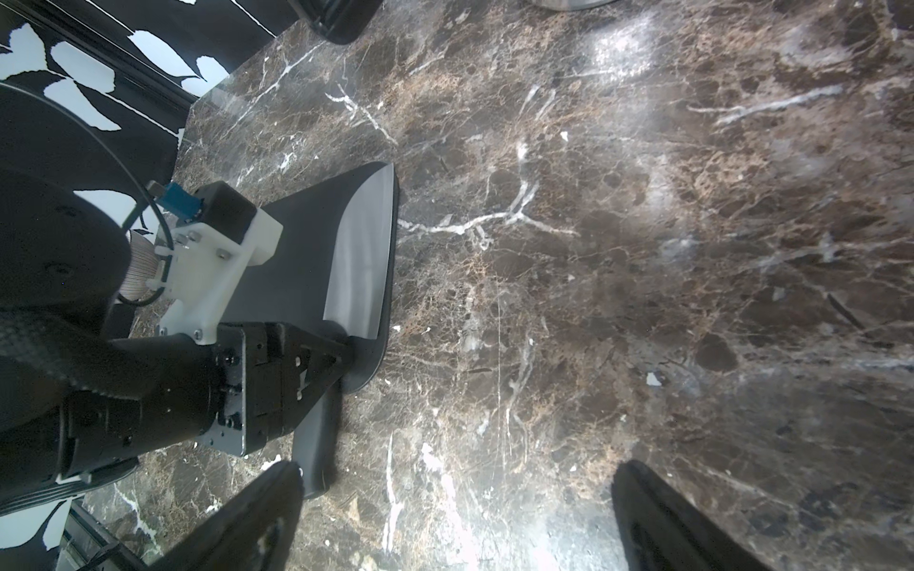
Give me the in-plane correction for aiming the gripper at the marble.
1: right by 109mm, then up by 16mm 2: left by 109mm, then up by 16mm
1
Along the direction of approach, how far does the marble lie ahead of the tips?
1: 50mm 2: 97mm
2
